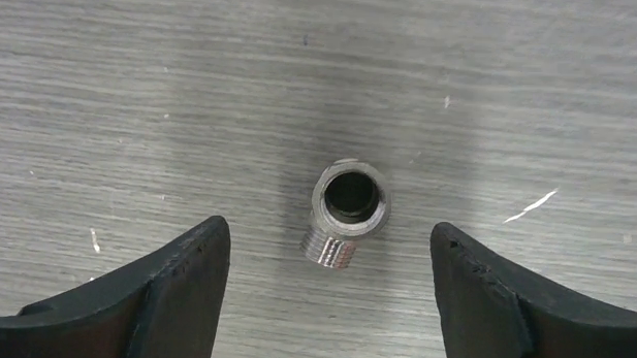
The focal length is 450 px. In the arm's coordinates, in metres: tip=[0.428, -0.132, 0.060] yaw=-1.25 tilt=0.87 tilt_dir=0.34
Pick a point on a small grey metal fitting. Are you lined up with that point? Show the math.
Small grey metal fitting: at (351, 203)
Spot straight below the gripper: (329, 223)
Error right in the picture ~ 0.009 m
Error up in the picture ~ 0.006 m
Picture right, in the arm's axes = (cos(yaw), sin(yaw)) = (cos(-1.25), sin(-1.25)) = (0.315, -0.949)
Picture up, in the arm's axes = (-sin(yaw), cos(yaw)) = (0.949, 0.315)
Move = error right * picture right + error up * picture up = 0.009 * (0.315, -0.949) + 0.006 * (0.949, 0.315) = (0.009, -0.007) m
Target = tip + move = (0.428, -0.132) + (0.009, -0.007) = (0.437, -0.139) m
Length of the move = sqrt(0.009**2 + (-0.007)**2) = 0.011 m
Lined up (within 0.02 m)? 0.011 < 0.02, so yes
